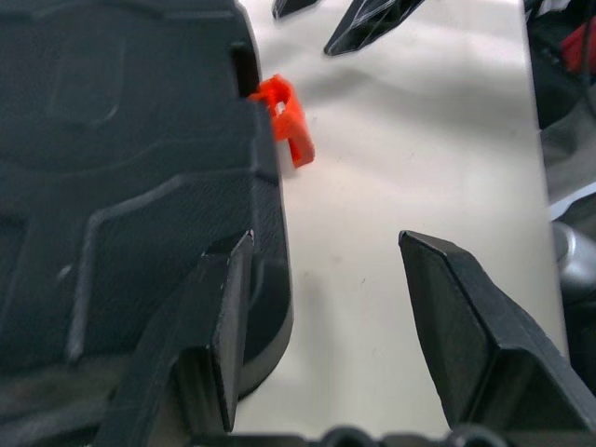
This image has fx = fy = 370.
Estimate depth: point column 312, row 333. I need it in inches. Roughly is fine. 6 in
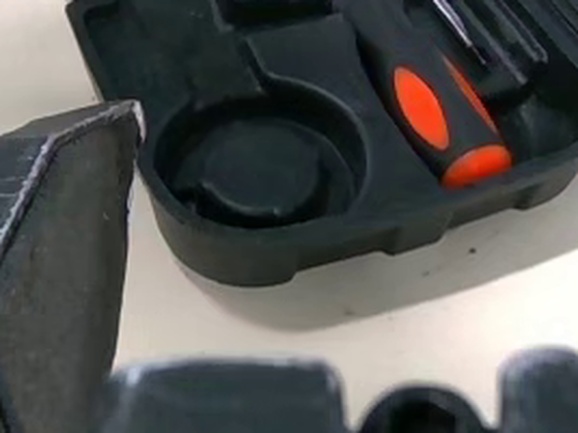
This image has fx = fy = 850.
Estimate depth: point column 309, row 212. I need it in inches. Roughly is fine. 9 in
